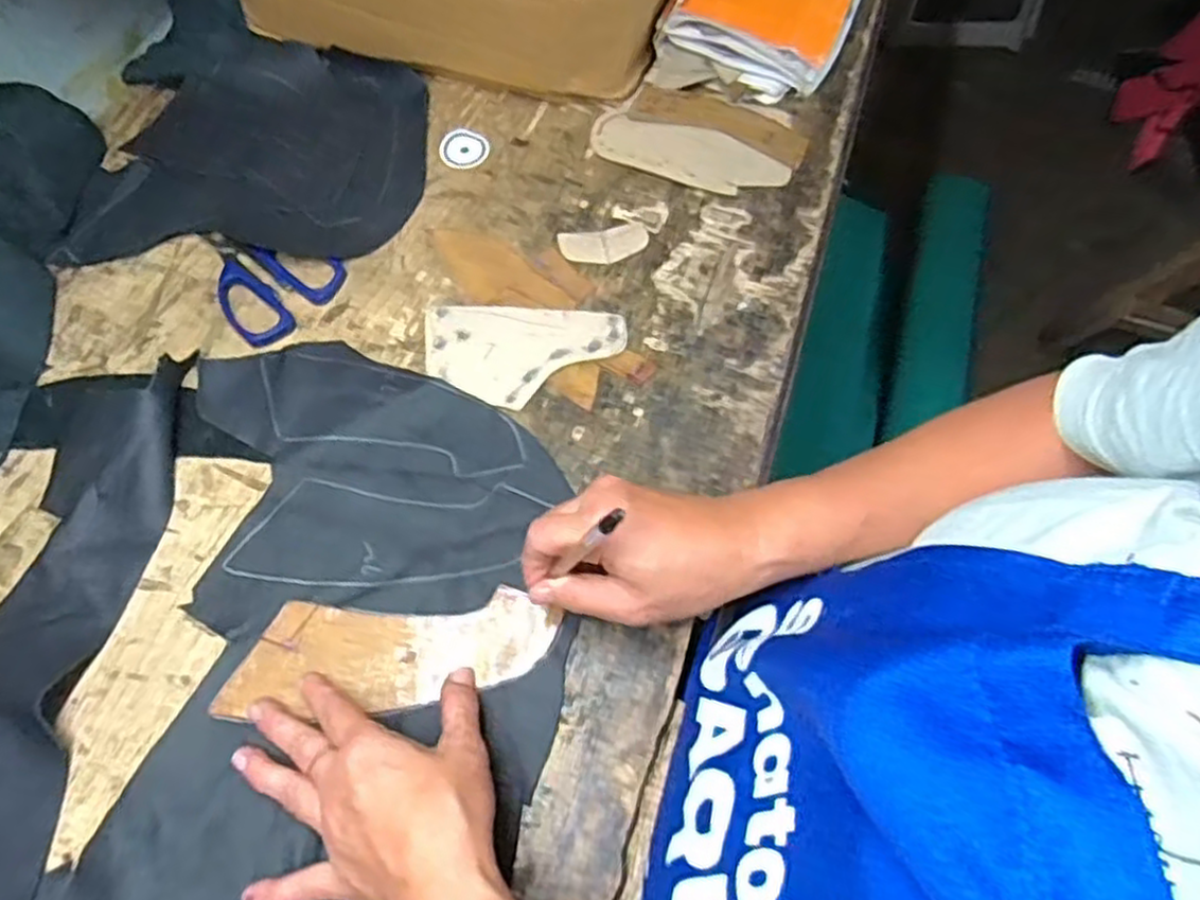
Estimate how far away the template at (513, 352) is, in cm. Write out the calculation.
Opposite edges: (423, 336), (626, 347)
True size ~ 13.8 cm
Size in pixels = sqrt((626 - 423)**2 + (347 - 336)**2) = 203 px
Focal length ~ 770 px
Depth = focal length * true size / size in pixels = 770 * 13.8 / 203 = 52.3 cm
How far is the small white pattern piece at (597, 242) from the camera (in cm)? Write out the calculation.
Opposite edges: (560, 254), (649, 239)
True size ~ 6.7 cm
Size in pixels = sqrt((649 - 560)**2 + (254 - 239)**2) = 90 px
Depth = focal length * true size / size in pixels = 770 * 6.7 / 90 = 57.3 cm
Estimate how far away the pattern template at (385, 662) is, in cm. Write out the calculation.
Opposite edges: (239, 664), (553, 643)
True size ~ 17.4 cm
Size in pixels = sqrt((553 - 239)**2 + (664 - 643)**2) = 315 px
Depth = focal length * true size / size in pixels = 770 * 17.4 / 315 = 42.5 cm
